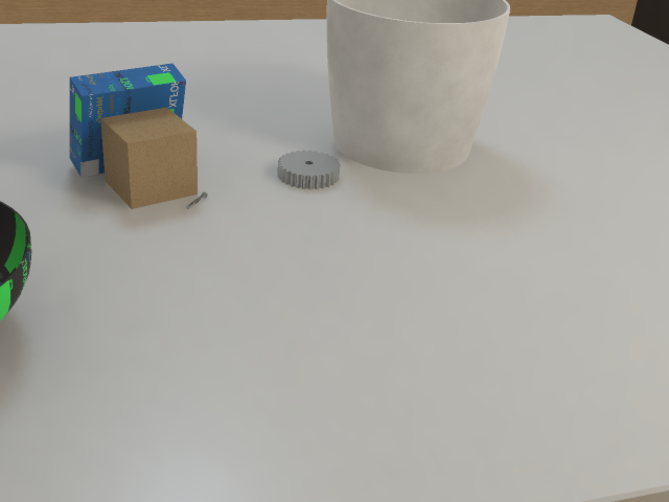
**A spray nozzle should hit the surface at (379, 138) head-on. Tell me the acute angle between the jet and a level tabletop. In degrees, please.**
approximately 9°

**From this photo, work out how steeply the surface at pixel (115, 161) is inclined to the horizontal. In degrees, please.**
approximately 90°

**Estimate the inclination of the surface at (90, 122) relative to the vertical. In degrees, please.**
approximately 15°

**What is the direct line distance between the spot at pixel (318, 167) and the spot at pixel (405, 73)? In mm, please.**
approximately 104 millimeters

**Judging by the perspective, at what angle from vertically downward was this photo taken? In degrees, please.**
approximately 60°

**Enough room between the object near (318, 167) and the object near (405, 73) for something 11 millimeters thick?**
yes

